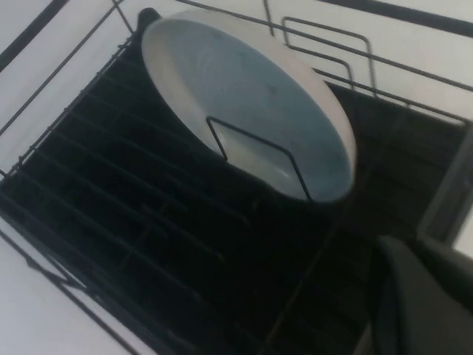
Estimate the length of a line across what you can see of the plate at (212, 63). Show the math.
Actual size ≈ 18.0 cm
Edge pixels: (155, 22), (352, 181)
Size in pixels = √((352 − 155)² + (181 − 22)²) = 253 px
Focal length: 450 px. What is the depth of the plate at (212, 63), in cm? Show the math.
Depth = focal length × actual size ÷ size in pixels = 450 × 18.0 ÷ 253 = 32.0 cm
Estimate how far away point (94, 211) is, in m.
0.468
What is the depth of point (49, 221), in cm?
48.1
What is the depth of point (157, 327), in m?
0.386
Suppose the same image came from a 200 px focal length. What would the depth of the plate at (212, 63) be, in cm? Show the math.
Depth = focal length × actual size ÷ size in pixels = 200 × 18.0 ÷ 253 = 14.2 cm
